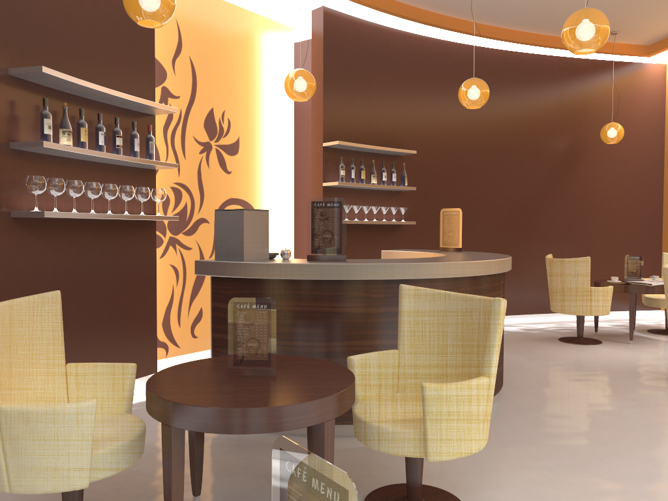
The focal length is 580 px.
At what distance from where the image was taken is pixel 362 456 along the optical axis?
10.9 ft

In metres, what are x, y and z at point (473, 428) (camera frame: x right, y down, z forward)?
(0.59, 0.75, 2.44)

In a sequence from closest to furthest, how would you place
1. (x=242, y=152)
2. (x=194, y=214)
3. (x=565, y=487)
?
(x=565, y=487)
(x=194, y=214)
(x=242, y=152)

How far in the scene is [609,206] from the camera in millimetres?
8563

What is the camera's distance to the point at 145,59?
15.3 feet

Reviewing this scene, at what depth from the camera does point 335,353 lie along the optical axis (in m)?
3.59

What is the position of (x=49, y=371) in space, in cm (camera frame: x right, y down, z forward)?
(-129, 55, 264)

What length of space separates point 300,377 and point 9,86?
2623 mm

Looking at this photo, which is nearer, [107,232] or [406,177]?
[107,232]

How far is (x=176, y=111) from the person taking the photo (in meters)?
4.64

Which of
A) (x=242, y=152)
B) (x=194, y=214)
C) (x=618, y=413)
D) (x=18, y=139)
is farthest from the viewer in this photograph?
(x=242, y=152)

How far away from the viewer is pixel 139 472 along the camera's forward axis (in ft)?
10.2

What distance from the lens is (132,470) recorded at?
10.3ft

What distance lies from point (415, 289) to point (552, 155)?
6.12 m

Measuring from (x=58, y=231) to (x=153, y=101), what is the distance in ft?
4.69

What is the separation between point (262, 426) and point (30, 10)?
3.18m

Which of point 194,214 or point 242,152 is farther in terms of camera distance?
point 242,152

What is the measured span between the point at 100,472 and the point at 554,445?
261 cm

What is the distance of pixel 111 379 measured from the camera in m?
2.70

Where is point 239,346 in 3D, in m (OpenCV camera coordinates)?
(-0.40, 0.41, 2.48)

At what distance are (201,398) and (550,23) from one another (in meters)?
7.25

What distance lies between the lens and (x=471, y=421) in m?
2.42

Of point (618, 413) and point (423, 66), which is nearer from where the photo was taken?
point (618, 413)
